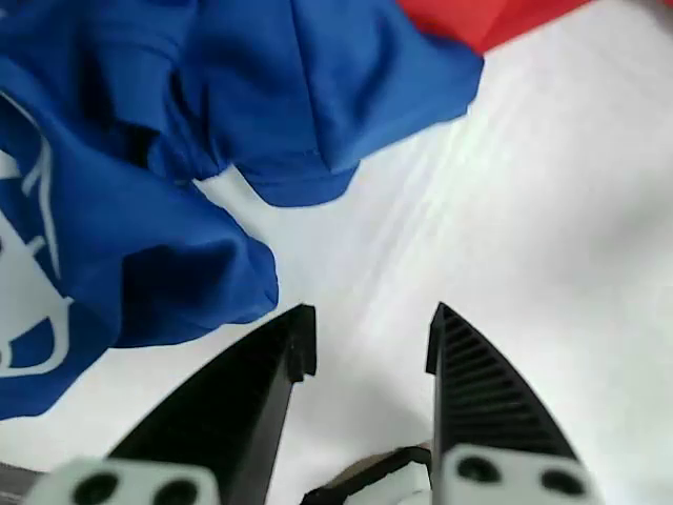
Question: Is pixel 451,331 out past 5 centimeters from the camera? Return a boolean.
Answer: True

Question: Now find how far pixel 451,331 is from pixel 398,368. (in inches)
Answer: 5.1

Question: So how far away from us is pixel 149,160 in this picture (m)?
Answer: 0.151

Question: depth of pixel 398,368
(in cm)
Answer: 24.2

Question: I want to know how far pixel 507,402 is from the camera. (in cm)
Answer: 9.3

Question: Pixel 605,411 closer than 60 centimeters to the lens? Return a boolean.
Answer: True

